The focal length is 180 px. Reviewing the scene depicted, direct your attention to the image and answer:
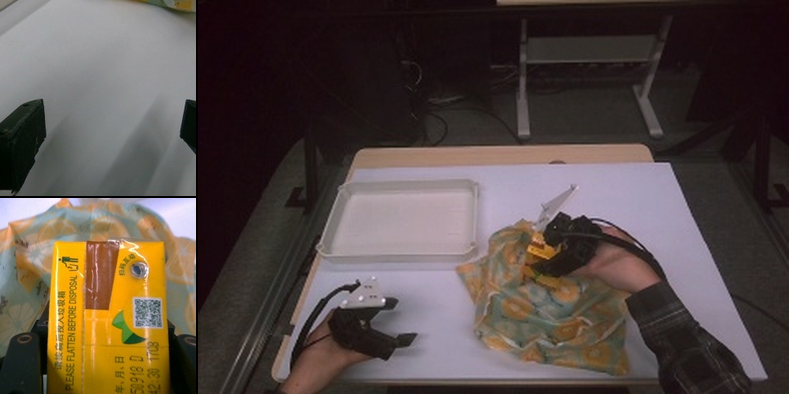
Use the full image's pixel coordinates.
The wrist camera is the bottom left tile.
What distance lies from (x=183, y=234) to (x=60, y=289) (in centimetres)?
23.2

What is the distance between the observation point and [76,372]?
0.221ft

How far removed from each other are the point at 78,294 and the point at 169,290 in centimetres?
9.0

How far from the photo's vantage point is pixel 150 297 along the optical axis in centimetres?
7.2

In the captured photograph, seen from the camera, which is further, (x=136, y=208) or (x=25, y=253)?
(x=136, y=208)

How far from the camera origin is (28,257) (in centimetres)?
14.6

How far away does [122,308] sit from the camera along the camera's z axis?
71 millimetres

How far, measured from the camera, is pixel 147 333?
0.07m

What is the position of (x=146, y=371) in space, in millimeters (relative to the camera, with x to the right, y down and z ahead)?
(18, 28, 68)

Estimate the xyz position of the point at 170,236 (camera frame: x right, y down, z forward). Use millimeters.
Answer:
(55, -45, 142)

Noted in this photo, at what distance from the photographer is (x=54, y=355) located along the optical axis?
0.07 metres

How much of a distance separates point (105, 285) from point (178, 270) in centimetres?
8.1

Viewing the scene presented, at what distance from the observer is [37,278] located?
0.576 ft

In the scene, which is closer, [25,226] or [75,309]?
[75,309]

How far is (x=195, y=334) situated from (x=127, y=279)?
0.07 metres

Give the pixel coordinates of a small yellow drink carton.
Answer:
[107,333]

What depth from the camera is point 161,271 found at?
2.92 inches

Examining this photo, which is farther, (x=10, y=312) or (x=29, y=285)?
(x=29, y=285)
